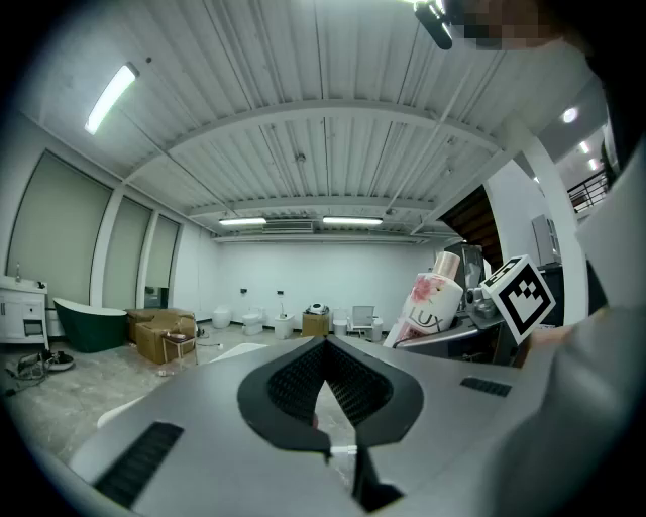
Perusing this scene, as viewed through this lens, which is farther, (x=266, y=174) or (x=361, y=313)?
(x=361, y=313)

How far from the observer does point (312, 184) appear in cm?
250.5

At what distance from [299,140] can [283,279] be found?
3.40 meters

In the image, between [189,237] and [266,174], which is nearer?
[266,174]

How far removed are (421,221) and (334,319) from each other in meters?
3.24

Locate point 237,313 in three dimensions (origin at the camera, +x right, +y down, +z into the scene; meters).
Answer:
(-2.572, 1.615, 4.099)

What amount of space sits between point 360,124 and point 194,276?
16.105ft

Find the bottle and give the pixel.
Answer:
(427,302)

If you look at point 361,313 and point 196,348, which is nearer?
point 196,348

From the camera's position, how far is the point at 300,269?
4235mm

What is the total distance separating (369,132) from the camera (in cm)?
146.5

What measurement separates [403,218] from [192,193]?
484.7 cm

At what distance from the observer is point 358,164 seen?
6.574ft

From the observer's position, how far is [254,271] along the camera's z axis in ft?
14.07

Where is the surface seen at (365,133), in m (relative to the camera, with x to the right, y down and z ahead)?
(0.508, -1.512, 1.487)

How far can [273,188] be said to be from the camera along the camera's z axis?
8.563ft

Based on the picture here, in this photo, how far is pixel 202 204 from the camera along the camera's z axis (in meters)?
2.94

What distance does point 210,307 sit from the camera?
12.964ft
